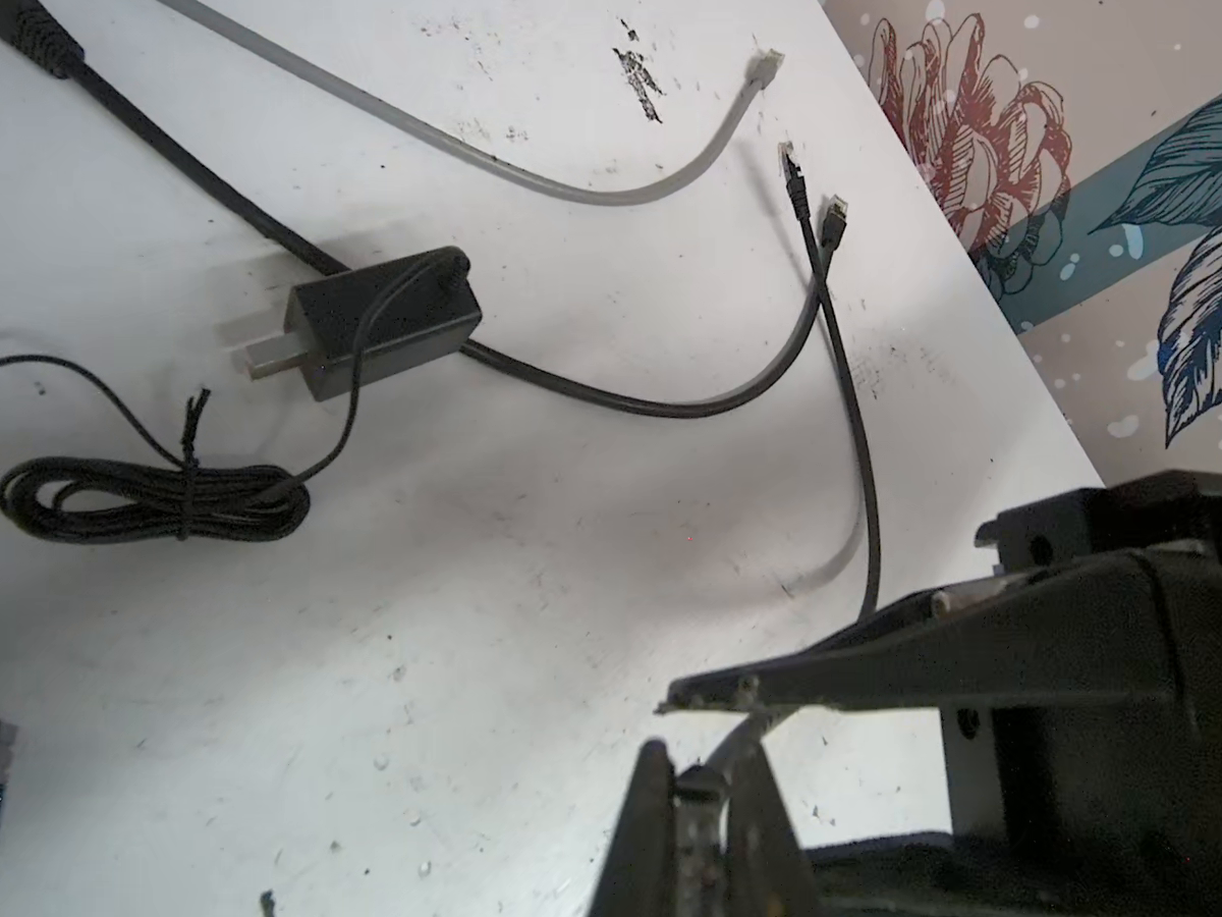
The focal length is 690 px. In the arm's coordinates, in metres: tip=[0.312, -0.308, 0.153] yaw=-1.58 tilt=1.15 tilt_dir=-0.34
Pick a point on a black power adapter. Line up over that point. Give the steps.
Black power adapter: at (383, 321)
Where the gripper would land: (385, 816)
Gap right in the picture ≈ -0.039 m
Gap up in the picture ≈ 0.117 m
Picture right, in the arm's axes = (cos(yaw), sin(yaw)) = (cos(-1.58), sin(-1.58)) = (-0.009, -1.000)
Picture up, in the arm's axes = (-sin(yaw), cos(yaw)) = (1.000, -0.009)
Move = gap right × picture right + gap up × picture up = -0.039 × (-0.009, -1.000) + 0.117 × (1.000, -0.009) = (0.117, 0.038) m
Goal = tip + move = (0.312, -0.308) + (0.117, 0.038) = (0.429, -0.270) m
Length of the move = √(0.117² + 0.038²) = 0.123 m
Already lined up (within 0.02 m)? 0.123 ≥ 0.02, so no
